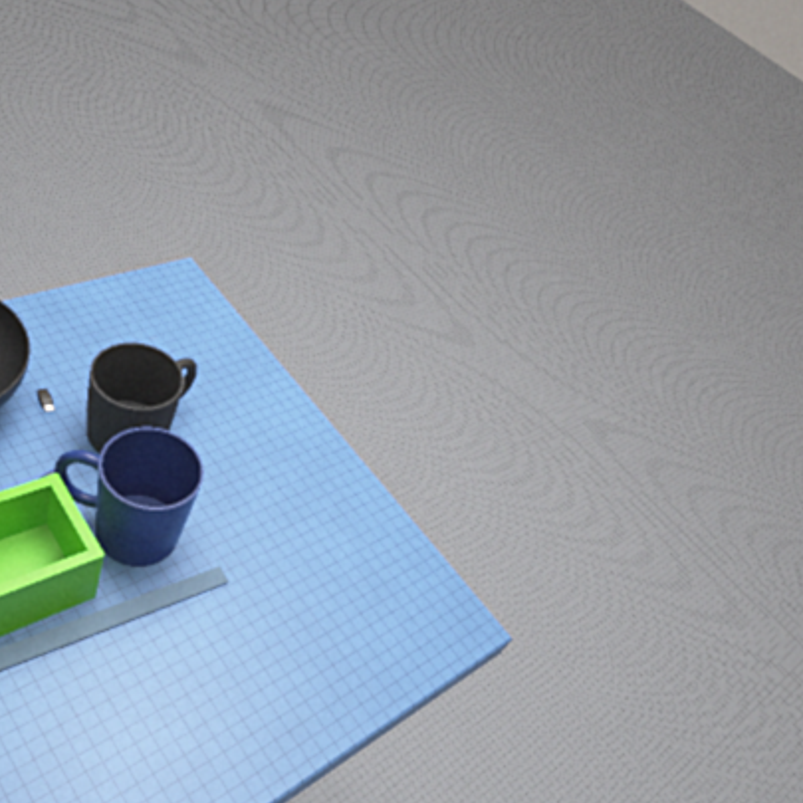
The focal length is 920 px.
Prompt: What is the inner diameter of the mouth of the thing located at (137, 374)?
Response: 2.8 inches

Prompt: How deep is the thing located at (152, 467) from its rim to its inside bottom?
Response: 3.1 inches

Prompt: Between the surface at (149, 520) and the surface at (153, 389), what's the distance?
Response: 6.8 inches

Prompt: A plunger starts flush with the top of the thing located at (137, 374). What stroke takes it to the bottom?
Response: 2.7 inches

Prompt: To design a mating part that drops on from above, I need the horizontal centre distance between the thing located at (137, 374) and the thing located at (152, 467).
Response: 4.0 inches

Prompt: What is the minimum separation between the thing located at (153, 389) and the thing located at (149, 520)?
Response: 1.1 inches

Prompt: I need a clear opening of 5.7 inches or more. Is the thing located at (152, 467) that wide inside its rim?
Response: no

